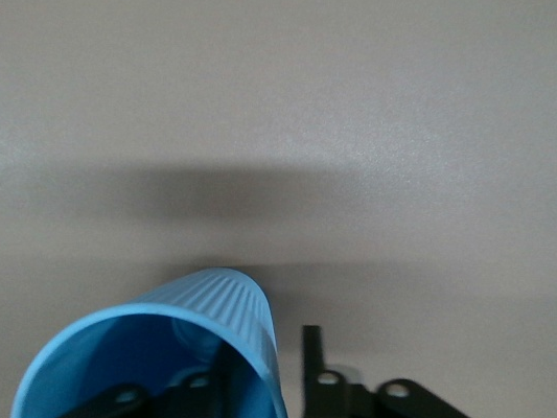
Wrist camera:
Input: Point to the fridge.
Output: I can't see the fridge here.
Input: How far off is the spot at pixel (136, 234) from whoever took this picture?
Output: Estimated at 22.9 centimetres.
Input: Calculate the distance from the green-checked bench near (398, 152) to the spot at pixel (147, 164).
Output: No green-checked bench in view, so I can't say.
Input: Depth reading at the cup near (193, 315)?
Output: I'd estimate 12.9 centimetres.
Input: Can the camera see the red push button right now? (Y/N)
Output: N.
